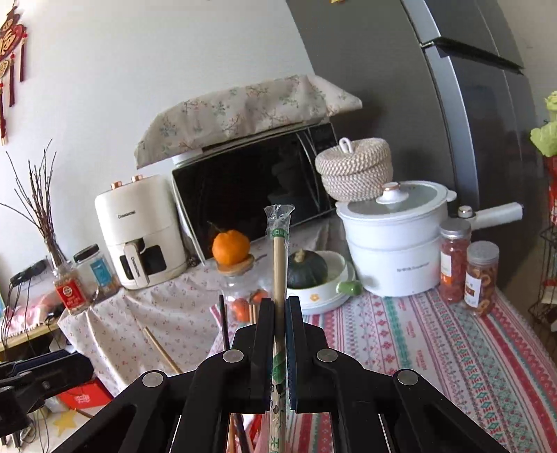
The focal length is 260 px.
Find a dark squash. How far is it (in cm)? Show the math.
Pixel: (306, 266)
Edge pixels: (307, 250), (307, 288)
Span in pixels = 288 − 250 = 38 px
True span ≈ 7.9 cm
Distance from the camera = focal length × true span ÷ span in pixels = 260 × 7.9 ÷ 38 = 54.1 cm
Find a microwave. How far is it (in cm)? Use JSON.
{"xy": [223, 187], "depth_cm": 61.9}
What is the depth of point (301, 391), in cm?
6.6
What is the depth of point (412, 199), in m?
0.446
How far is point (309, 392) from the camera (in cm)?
6.6
